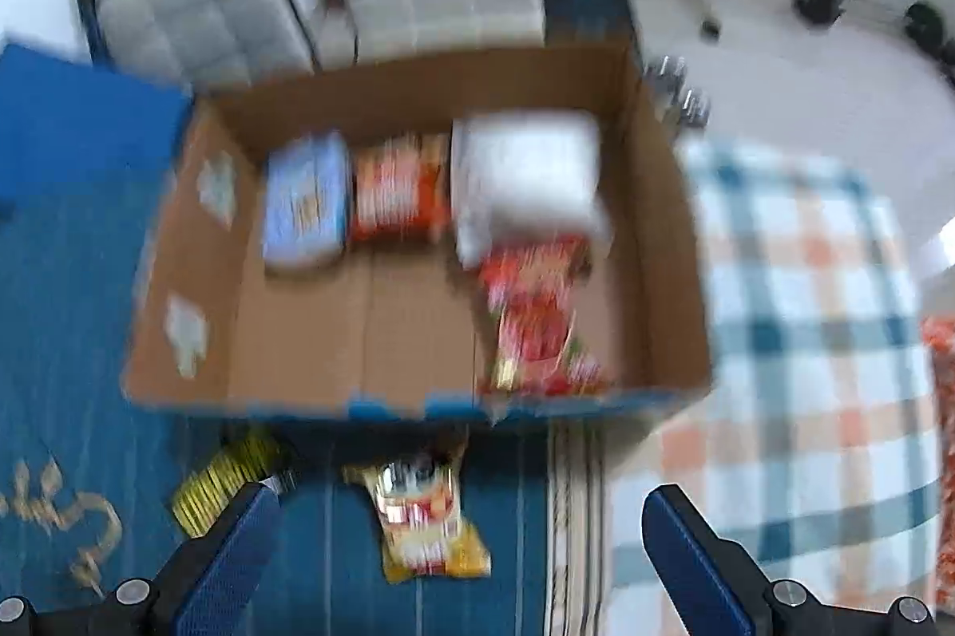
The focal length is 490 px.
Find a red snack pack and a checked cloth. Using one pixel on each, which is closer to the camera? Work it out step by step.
Red snack pack: at (398, 191), depth ≈ 33.6 cm
Checked cloth: at (806, 458), depth ≈ 28.9 cm
Depths: 28.9 < 33.6
Closer to the camera: checked cloth
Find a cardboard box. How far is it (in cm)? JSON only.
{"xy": [390, 332], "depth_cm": 35.7}
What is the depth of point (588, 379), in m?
0.295
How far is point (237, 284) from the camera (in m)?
0.386
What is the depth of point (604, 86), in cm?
31.2
